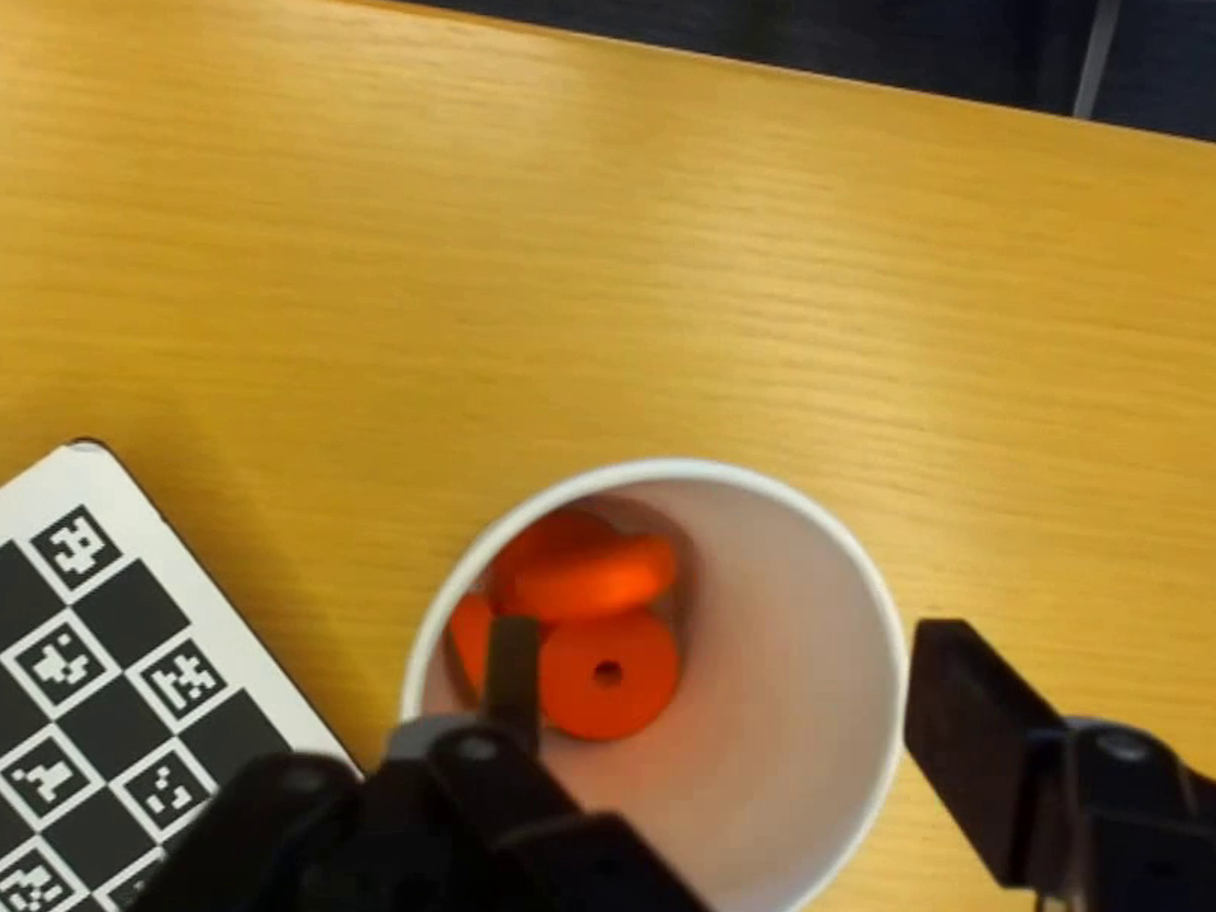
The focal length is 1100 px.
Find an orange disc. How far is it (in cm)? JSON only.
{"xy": [608, 661], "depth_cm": 26.9}
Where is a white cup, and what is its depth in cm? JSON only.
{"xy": [748, 781], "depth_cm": 23.1}
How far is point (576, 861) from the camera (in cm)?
9.6
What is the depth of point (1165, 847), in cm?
9.8
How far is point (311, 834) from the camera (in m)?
0.107
